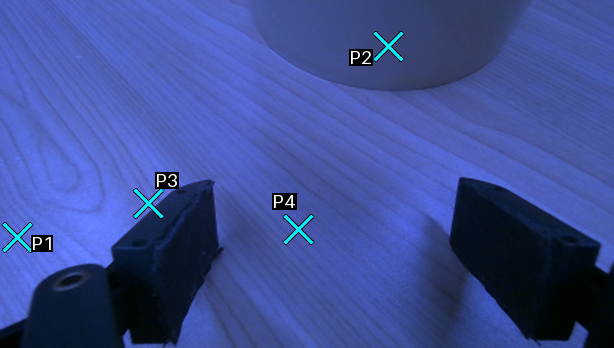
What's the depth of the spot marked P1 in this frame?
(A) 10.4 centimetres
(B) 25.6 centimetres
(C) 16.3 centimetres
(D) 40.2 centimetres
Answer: A
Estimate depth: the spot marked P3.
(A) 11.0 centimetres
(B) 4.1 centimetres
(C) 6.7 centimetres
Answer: A
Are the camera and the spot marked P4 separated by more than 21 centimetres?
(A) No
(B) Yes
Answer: A
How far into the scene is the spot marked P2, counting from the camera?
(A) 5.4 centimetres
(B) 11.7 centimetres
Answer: B
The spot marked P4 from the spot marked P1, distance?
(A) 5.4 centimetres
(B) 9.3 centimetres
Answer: B
